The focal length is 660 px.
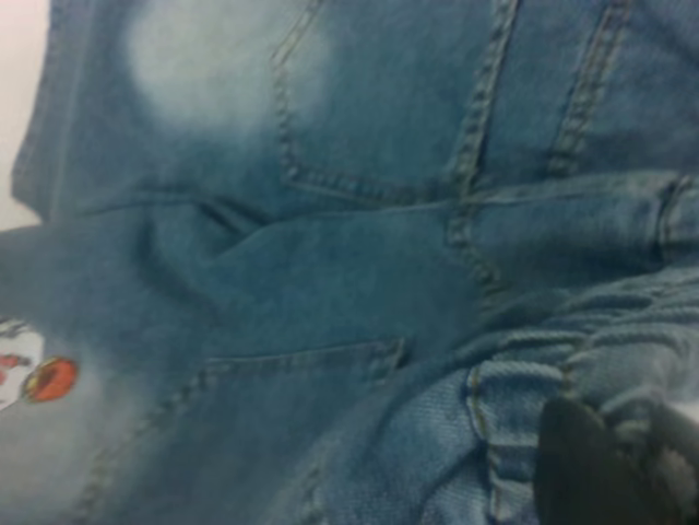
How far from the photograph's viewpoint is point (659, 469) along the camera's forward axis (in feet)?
0.325

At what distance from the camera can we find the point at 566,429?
0.367 ft

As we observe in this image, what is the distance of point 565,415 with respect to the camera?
11.7cm

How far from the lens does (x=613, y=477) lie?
0.317 feet

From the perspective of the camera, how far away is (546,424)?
0.398 ft
